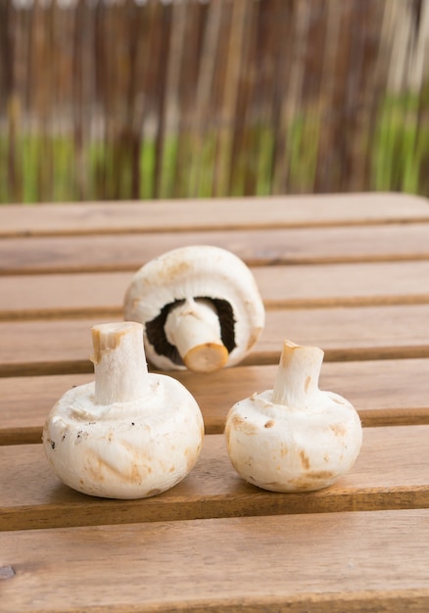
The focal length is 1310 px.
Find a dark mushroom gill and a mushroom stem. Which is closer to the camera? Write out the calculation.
Dark mushroom gill: at (171, 349), depth ≈ 51.5 cm
Mushroom stem: at (119, 362), depth ≈ 41.1 cm
Depths: 41.1 < 51.5
Closer to the camera: mushroom stem
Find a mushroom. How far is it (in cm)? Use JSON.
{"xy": [122, 424], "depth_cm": 40.2}
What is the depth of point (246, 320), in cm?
49.7
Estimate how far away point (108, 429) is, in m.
0.400
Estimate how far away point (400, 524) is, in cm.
39.2
